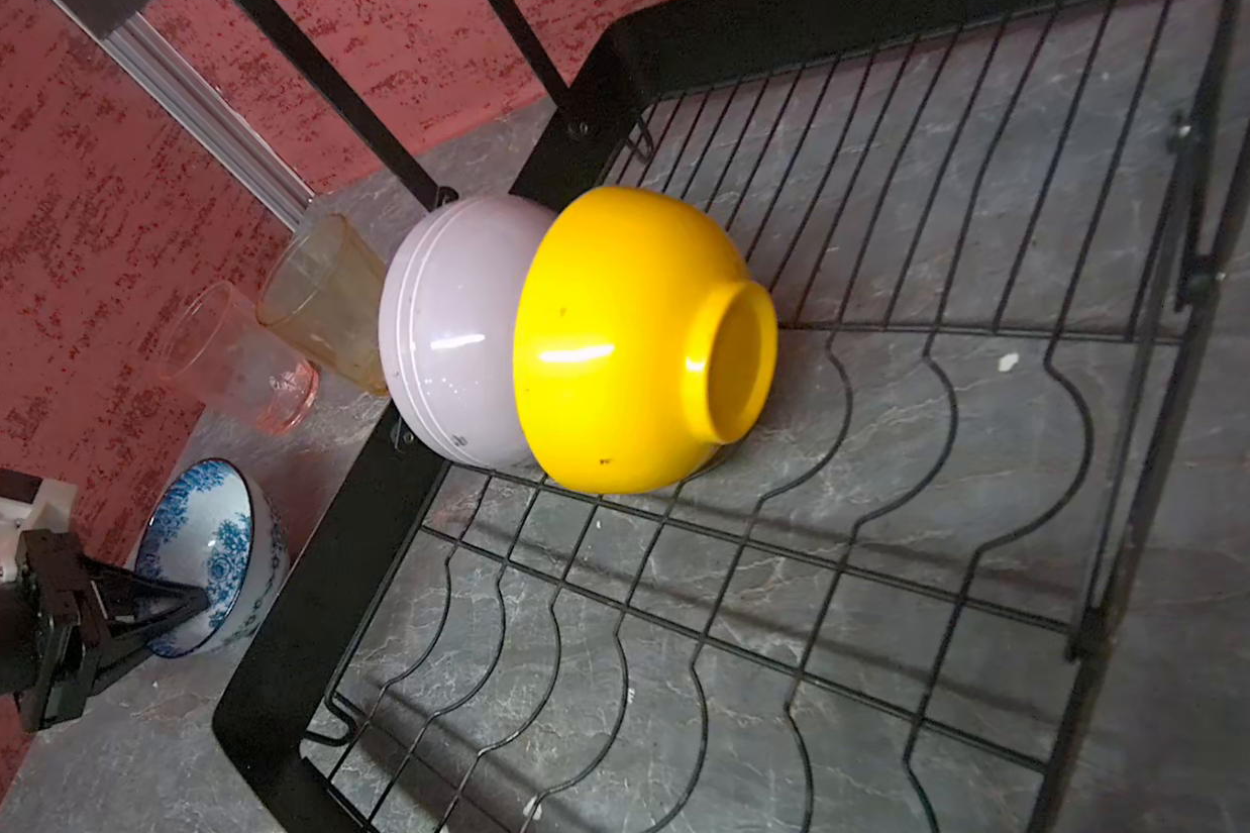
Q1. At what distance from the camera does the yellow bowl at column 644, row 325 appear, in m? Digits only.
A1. 0.22

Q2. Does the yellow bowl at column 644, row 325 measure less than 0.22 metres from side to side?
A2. yes

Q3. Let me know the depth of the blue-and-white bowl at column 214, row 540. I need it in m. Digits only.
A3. 0.46

